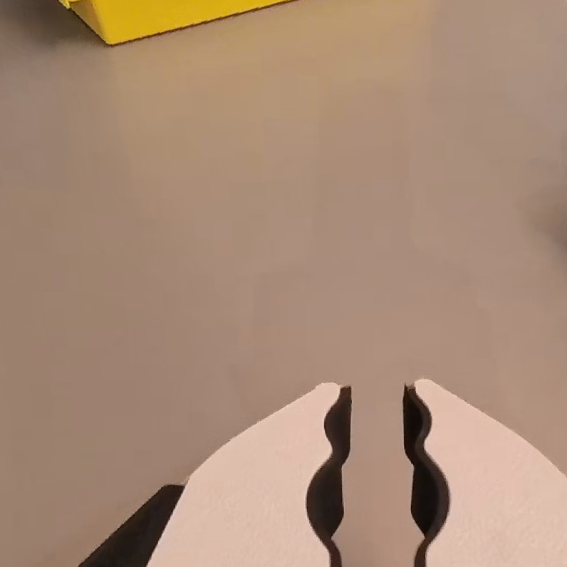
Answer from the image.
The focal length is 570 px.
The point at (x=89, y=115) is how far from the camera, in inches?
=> 14.3 in.
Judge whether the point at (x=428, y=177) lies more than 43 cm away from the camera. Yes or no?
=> No.
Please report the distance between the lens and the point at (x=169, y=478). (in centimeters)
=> 19.7 cm.
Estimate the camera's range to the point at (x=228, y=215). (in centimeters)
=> 29.9 cm.
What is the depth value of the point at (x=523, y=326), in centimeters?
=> 23.9 cm.
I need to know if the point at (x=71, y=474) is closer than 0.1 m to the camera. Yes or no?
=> No.
